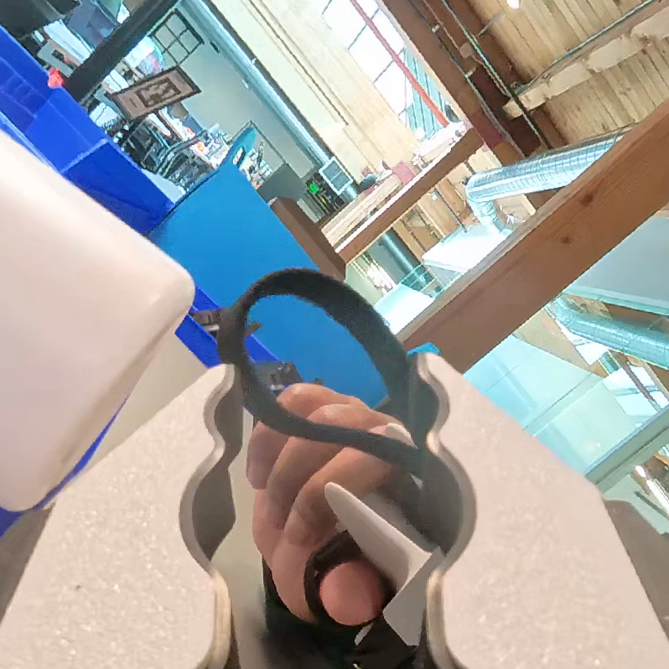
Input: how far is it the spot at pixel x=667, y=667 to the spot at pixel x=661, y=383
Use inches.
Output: It comes to 193.2 inches.
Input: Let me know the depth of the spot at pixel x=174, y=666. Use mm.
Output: 66 millimetres.
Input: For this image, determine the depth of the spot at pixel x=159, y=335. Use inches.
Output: About 5.9 inches from the camera.
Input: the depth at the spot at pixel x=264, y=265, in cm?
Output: Looks like 91.8 centimetres.
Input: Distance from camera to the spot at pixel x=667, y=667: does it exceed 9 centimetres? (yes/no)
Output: no
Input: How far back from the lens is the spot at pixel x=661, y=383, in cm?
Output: That's 447.5 centimetres.
